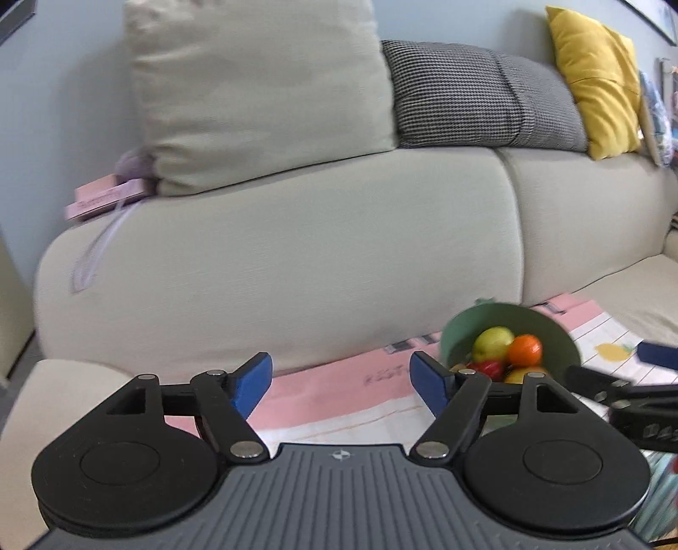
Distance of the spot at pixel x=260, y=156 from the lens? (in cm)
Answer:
The spot at pixel x=260, y=156 sits about 45.1 centimeters away.
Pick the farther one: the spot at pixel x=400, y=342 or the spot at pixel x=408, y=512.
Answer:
It's the spot at pixel x=400, y=342.
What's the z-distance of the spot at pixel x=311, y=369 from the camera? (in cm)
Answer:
48.5 centimeters from the camera.
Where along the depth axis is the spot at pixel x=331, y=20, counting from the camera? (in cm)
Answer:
Roughly 38.4 centimeters from the viewpoint.
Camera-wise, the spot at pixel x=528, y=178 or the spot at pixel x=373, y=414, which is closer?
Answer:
It looks like the spot at pixel x=373, y=414 is nearer.
